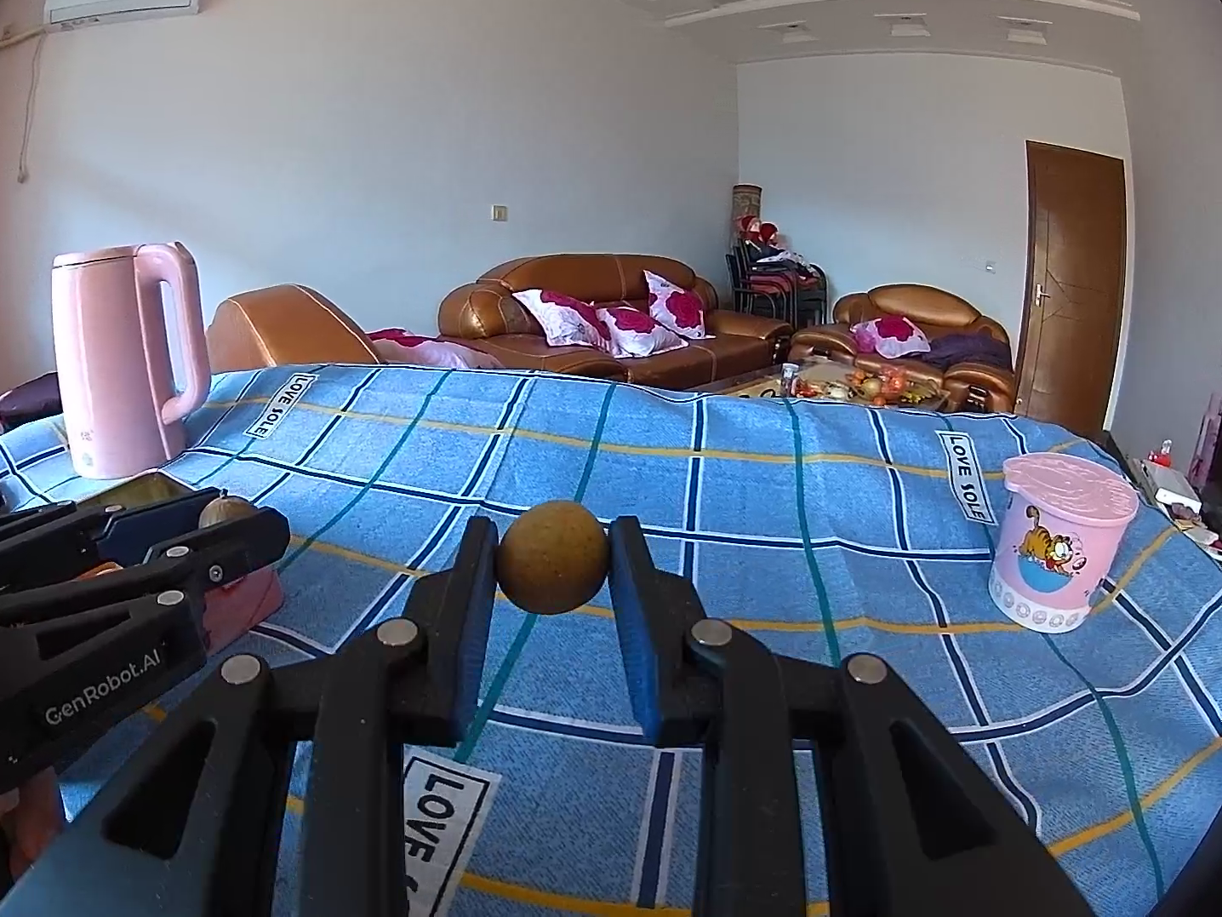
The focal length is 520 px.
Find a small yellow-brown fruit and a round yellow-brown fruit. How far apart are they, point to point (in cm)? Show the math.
Small yellow-brown fruit: at (226, 507), depth ≈ 15.4 cm
Round yellow-brown fruit: at (552, 553), depth ≈ 10.9 cm
Gap in the image plane ≈ 11.2 cm
Depth gap = 15.4 − 10.9 = 4.5 cm
Total distance = √(gap in the image plane² + depth gap²) = √(11.2² + 4.5²) = 12.1 cm
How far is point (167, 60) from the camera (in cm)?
148.3
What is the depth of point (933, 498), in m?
0.301
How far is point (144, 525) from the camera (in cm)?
13.6
